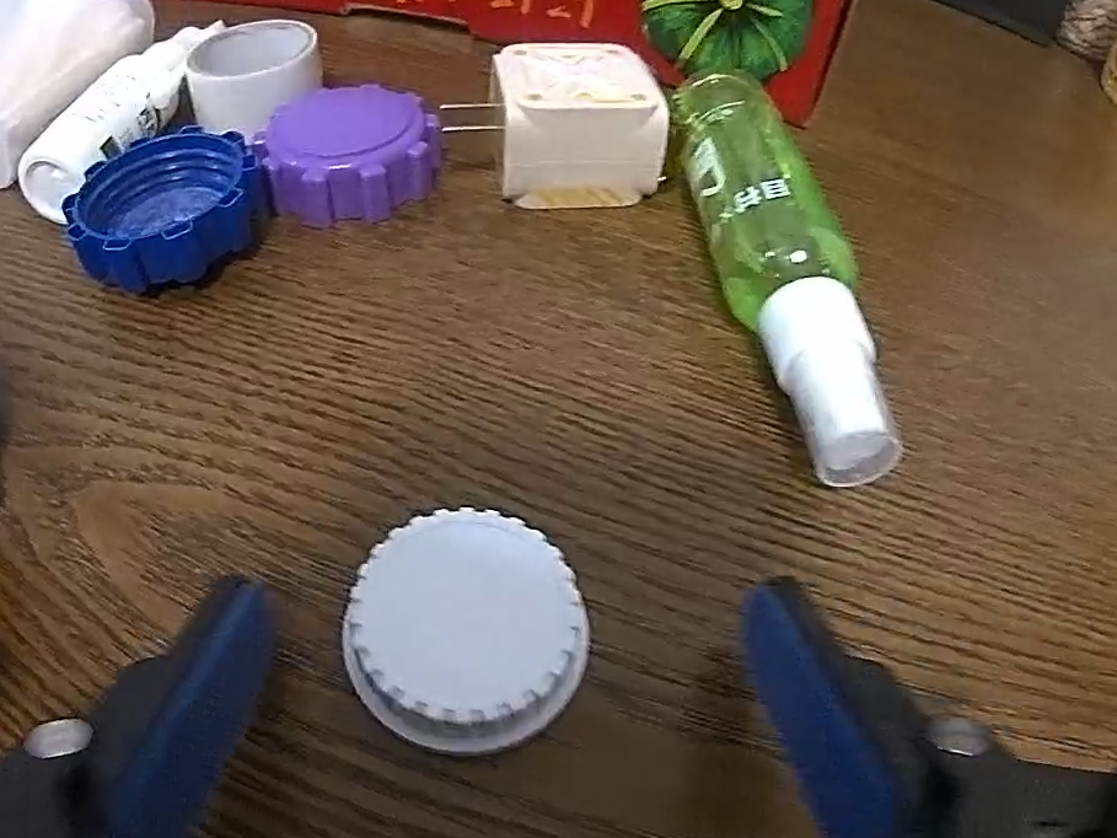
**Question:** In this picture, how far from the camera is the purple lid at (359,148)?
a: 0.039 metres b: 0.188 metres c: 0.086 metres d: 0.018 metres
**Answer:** b

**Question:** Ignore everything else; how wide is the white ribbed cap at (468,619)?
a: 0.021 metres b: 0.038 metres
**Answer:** b

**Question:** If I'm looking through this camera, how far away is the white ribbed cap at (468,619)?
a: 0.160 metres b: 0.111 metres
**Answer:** b

